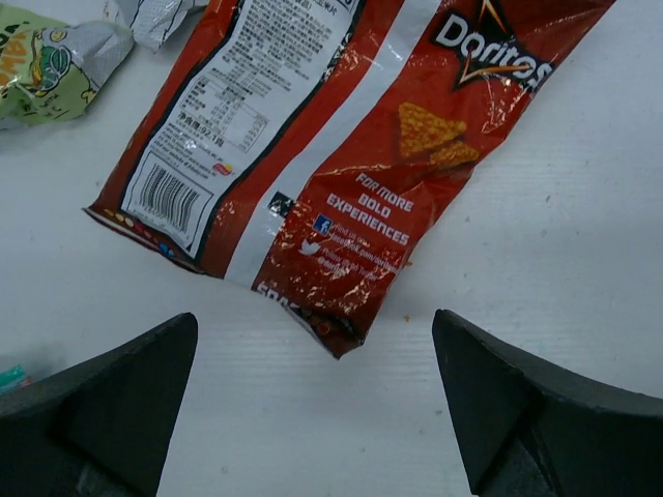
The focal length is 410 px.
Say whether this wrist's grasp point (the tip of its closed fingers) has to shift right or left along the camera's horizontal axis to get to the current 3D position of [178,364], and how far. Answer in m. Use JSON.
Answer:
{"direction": "left", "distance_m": 0.043}

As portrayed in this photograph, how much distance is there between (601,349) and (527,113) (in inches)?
5.29

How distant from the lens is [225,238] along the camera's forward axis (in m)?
0.195

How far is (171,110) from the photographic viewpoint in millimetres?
205

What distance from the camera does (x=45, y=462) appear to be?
6.9 centimetres

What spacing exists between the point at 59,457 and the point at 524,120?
0.761 ft

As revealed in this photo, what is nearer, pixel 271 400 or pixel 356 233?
pixel 356 233

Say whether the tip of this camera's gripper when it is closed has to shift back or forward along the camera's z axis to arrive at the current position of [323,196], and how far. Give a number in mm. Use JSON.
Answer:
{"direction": "forward", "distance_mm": 39}

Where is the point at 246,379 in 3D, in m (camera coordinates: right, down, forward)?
(-0.055, 0.076, 0.239)

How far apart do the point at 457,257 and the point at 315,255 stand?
0.083 metres

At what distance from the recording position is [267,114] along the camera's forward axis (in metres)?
0.202

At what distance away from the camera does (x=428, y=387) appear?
0.230 metres

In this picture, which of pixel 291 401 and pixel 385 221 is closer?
pixel 385 221

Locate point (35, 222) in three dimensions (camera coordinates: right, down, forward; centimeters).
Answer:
(-18.5, -1.8, 24.4)

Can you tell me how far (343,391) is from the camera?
0.234 meters

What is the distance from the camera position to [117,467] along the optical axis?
0.092m

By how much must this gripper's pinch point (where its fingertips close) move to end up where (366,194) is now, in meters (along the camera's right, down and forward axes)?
(0.021, -0.052, 0.043)

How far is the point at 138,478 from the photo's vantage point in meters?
0.102

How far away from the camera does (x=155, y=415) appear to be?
112 millimetres

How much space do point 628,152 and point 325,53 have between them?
6.53 inches

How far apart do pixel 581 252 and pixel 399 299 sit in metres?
0.101

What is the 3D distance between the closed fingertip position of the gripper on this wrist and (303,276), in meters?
0.045

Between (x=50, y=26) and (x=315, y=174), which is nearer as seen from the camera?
(x=315, y=174)

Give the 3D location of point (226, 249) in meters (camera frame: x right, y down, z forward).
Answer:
(-0.054, -0.001, 0.196)

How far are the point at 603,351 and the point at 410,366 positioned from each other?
10.5 cm
